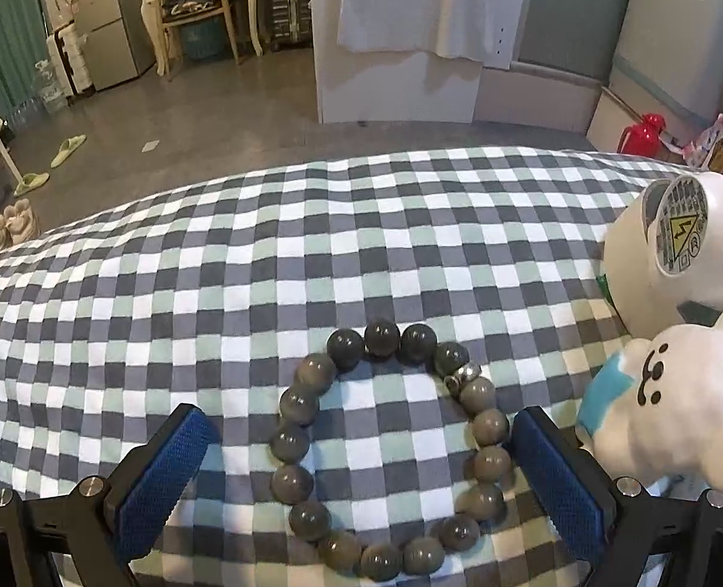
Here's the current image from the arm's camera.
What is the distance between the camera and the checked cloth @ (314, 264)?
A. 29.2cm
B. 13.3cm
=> B. 13.3cm
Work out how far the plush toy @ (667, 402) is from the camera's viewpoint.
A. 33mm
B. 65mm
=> B. 65mm
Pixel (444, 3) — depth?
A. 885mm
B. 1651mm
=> A. 885mm
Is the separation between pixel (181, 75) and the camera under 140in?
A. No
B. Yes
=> B. Yes
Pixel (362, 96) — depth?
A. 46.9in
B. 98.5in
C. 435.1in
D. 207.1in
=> A. 46.9in
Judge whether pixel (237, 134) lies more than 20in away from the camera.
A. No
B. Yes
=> B. Yes
